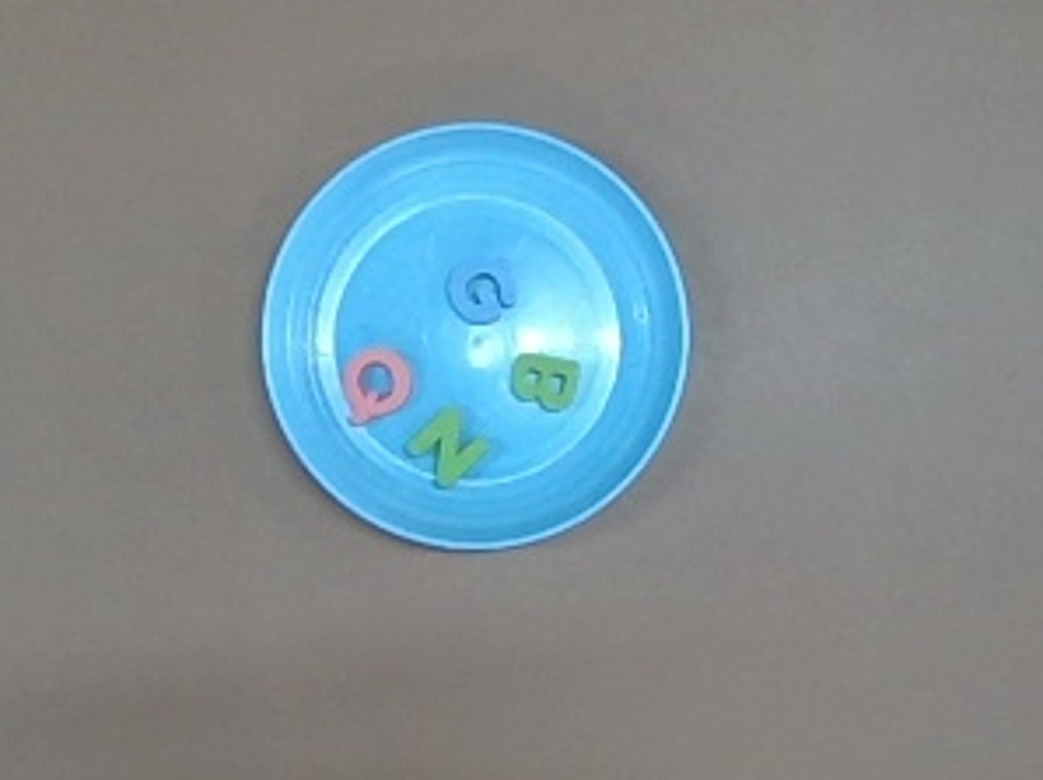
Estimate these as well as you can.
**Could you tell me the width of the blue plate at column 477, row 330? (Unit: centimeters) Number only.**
19.8

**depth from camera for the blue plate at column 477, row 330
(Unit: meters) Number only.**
0.648

